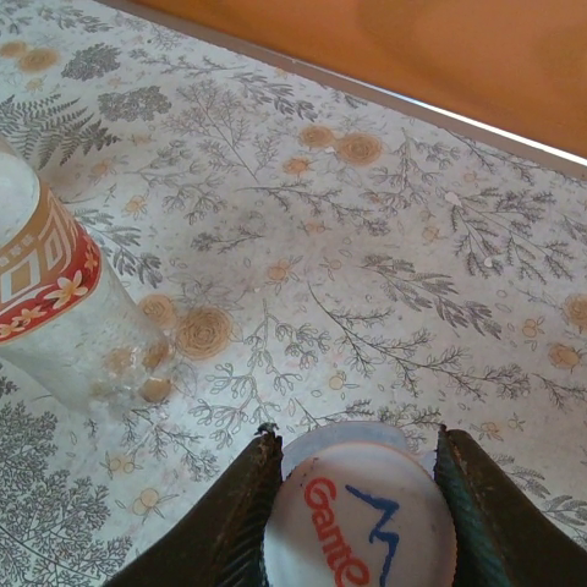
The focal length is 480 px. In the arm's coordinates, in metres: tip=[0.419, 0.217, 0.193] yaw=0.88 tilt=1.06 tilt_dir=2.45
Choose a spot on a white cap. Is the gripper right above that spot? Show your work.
White cap: pixel (362, 513)
Going straight down, the gripper lands at: (356, 457)
Error right in the picture ≈ 0.000 m
Error up in the picture ≈ -0.011 m
Picture right, in the arm's axes = (cos(yaw), sin(yaw)) = (cos(0.88), sin(0.88)) = (0.637, 0.771)
Picture up, in the arm's axes = (-sin(yaw), cos(yaw)) = (-0.771, 0.637)
Move = error right · picture right + error up · picture up = 0.000 · (0.637, 0.771) + (-0.011) · (-0.771, 0.637) = (0.008, -0.007) m
New position = tip + move = (0.419, 0.217) + (0.008, -0.007) = (0.427, 0.210) m
Length of the move = √(0.008² + (-0.007)²) = 0.011 m
Lined up (within 0.02 m)? 0.011 < 0.02, so yes
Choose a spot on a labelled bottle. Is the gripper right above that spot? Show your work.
Labelled bottle: pixel (14, 269)
Going straight down, the gripper lands at: (356, 457)
Error right in the picture ≈ -0.117 m
Error up in the picture ≈ 0.074 m
Picture right, in the arm's axes = (cos(yaw), sin(yaw)) = (cos(0.88), sin(0.88)) = (0.637, 0.771)
Picture up, in the arm's axes = (-sin(yaw), cos(yaw)) = (-0.771, 0.637)
Move = error right · picture right + error up · picture up = -0.117 · (0.637, 0.771) + 0.074 · (-0.771, 0.637) = (-0.132, -0.043) m
New position = tip + move = (0.419, 0.217) + (-0.132, -0.043) = (0.287, 0.174) m
Length of the move = √((-0.132)² + (-0.043)²) = 0.139 m
Lined up (within 0.02 m)? 0.139 ≥ 0.02, so no
